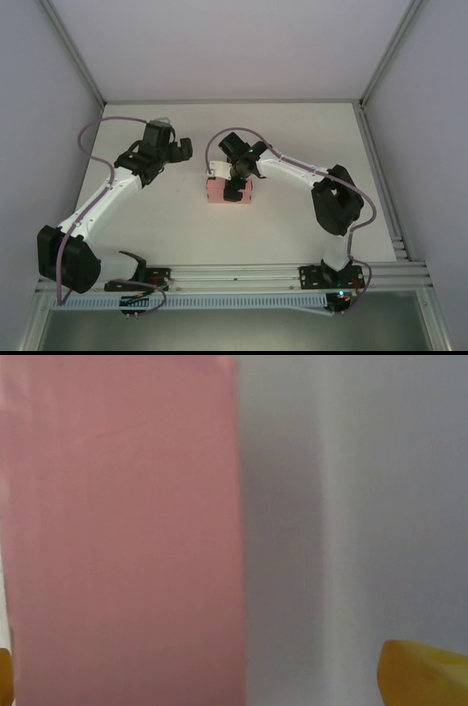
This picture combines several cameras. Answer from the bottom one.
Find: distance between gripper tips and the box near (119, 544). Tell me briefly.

The straight-line distance between the gripper tips and the box near (119, 544) is 4.2 centimeters.

